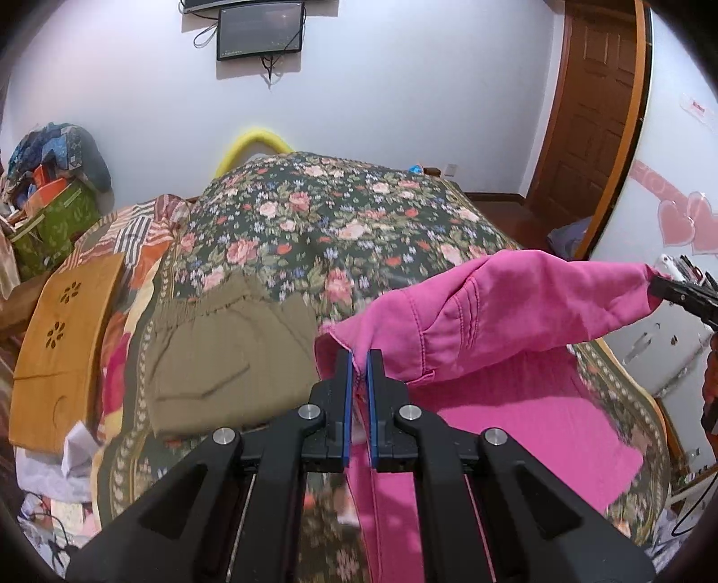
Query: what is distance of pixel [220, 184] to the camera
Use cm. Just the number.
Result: 63.9
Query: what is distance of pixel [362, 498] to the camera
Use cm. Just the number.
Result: 16.8
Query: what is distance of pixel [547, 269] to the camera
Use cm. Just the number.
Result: 13.5
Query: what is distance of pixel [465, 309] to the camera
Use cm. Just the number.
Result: 12.9
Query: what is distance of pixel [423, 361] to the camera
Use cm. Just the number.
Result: 12.8
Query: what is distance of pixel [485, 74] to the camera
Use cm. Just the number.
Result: 124.7
